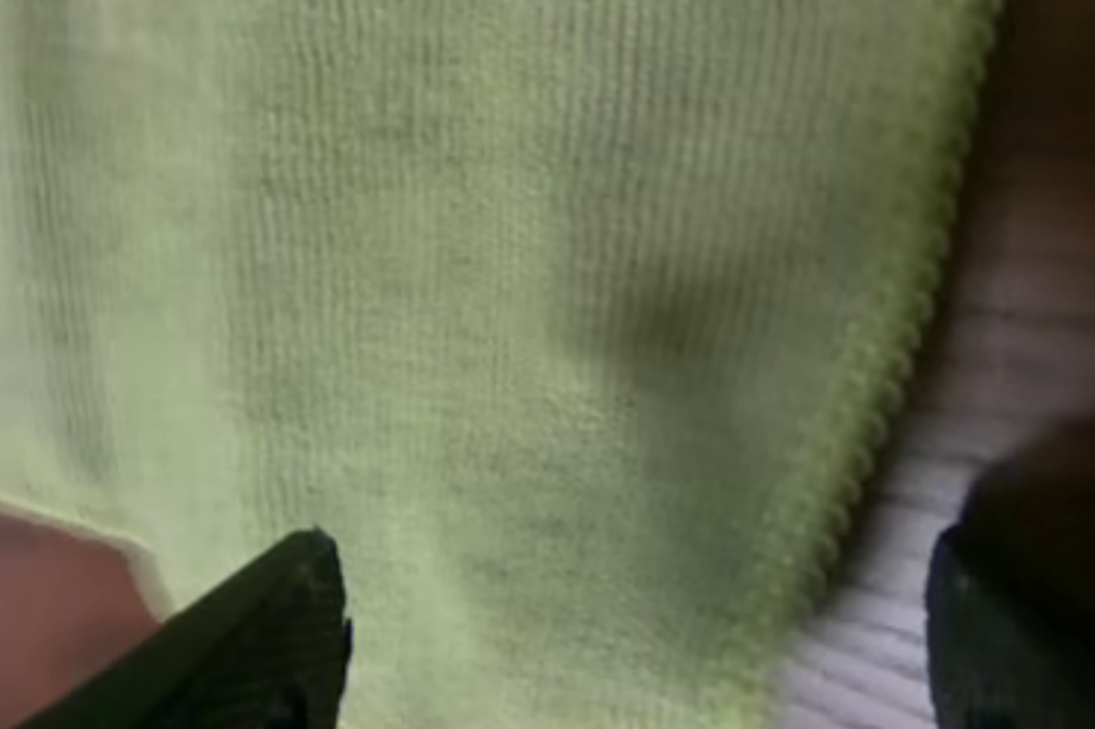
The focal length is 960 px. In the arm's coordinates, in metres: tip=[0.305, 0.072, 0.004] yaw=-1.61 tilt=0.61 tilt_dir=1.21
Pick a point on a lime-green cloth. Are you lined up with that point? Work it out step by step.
Lime-green cloth: pixel (385, 60)
Where the gripper would land if lowered vertically: (710, 531)
Error right in the picture: about -0.049 m
Error up in the picture: about 0.051 m
Picture right, in the arm's axes = (cos(yaw), sin(yaw)) = (cos(-1.61), sin(-1.61)) = (-0.039, -0.999)
Picture up, in the arm's axes = (-sin(yaw), cos(yaw)) = (0.999, -0.039)
Move = error right * picture right + error up * picture up = -0.049 * (-0.039, -0.999) + 0.051 * (0.999, -0.039) = (0.053, 0.047) m
Goal = tip + move = (0.305, 0.072) + (0.053, 0.047) = (0.358, 0.119) m
Distance to move = sqrt(0.053^2 + 0.047^2) = 0.071 m
Lined up (within 0.02 m)? 0.071 >= 0.02, so no
